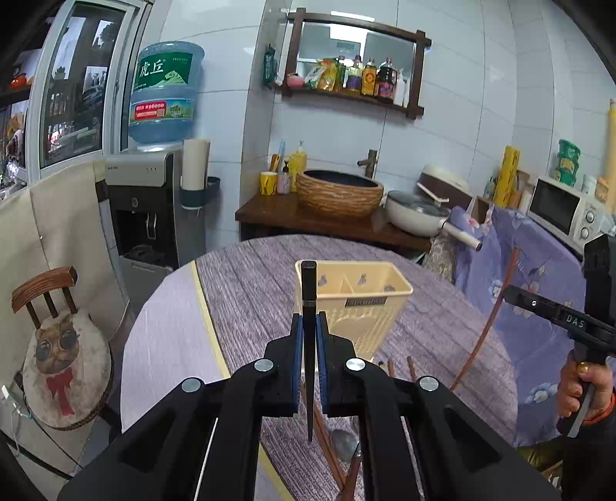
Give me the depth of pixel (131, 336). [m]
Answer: 0.298 metres
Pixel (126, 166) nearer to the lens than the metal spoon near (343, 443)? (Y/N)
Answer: N
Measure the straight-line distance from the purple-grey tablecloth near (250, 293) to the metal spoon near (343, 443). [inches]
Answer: 12.7 inches
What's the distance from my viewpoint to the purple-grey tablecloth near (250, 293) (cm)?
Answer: 45.5 centimetres
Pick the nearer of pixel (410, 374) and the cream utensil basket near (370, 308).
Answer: the cream utensil basket near (370, 308)
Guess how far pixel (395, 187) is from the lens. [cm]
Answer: 119.5 centimetres
